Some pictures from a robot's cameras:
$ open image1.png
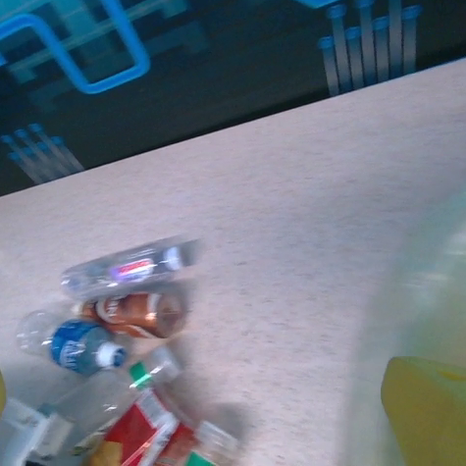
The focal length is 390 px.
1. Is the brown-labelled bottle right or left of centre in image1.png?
left
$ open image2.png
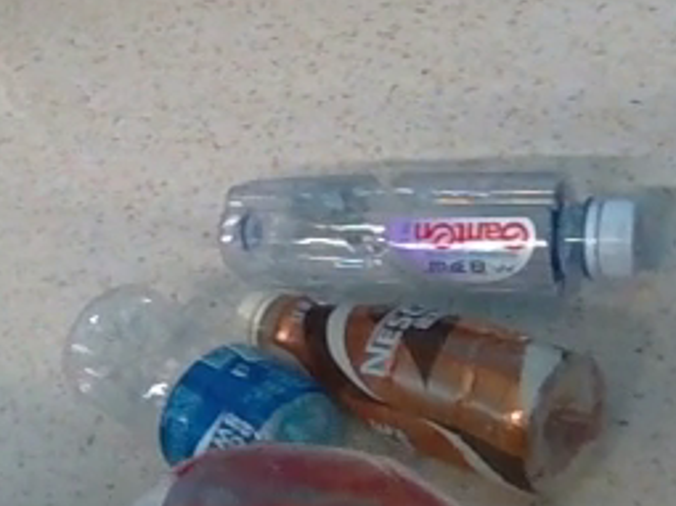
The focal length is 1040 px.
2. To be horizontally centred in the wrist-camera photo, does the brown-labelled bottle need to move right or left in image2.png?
left
